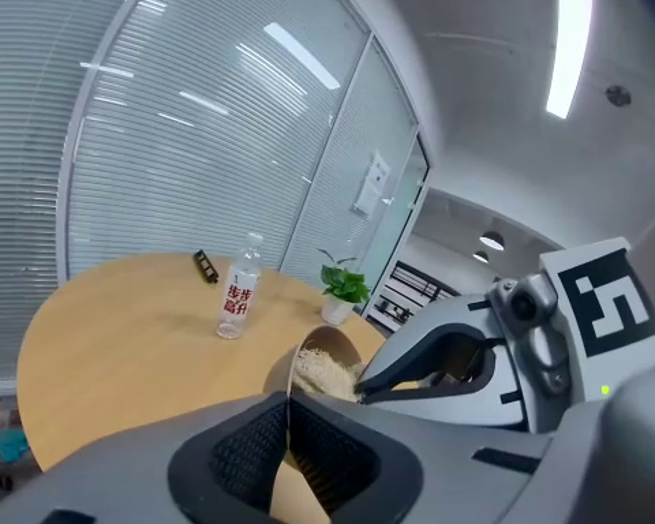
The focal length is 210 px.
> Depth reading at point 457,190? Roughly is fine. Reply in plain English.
Point 457,190 sits about 8 feet away.
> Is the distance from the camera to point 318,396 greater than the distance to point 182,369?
No.
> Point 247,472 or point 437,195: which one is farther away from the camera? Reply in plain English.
Probably point 437,195.
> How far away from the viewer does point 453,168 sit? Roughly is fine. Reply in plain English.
It's about 8 feet away.
